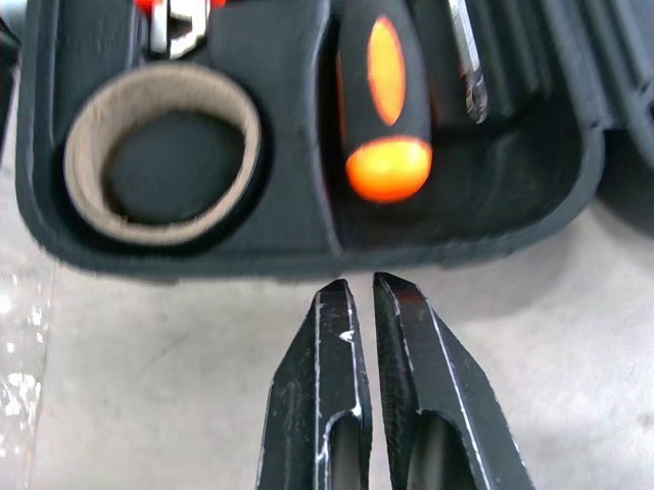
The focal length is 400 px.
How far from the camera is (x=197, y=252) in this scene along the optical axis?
0.368 feet

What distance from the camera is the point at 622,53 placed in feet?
0.36

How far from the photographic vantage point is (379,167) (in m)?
0.10

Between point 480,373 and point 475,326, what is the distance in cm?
4.3

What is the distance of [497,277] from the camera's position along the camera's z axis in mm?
106

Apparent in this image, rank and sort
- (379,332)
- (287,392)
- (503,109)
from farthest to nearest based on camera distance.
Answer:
1. (503,109)
2. (379,332)
3. (287,392)

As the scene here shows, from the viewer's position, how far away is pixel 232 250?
0.362ft

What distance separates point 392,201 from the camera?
11.0cm

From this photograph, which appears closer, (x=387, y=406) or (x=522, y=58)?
(x=387, y=406)

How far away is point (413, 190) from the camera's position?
0.11 meters

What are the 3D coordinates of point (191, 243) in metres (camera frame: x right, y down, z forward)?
(-0.035, 0.000, 0.110)

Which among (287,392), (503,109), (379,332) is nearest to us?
(287,392)

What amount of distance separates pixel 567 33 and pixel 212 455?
0.15 meters

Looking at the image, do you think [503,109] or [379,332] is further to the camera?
[503,109]

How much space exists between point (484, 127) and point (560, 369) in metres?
0.07

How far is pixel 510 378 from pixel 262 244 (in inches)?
2.87

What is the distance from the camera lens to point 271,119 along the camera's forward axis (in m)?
0.12

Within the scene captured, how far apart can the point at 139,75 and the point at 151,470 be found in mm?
112

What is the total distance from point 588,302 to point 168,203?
0.12m

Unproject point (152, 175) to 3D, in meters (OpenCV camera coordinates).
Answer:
(-0.052, -0.021, 0.123)

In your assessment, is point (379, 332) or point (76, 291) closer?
point (379, 332)

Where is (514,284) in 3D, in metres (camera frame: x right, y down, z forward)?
(0.051, 0.010, 0.105)

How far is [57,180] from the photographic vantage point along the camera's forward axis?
11.9 cm
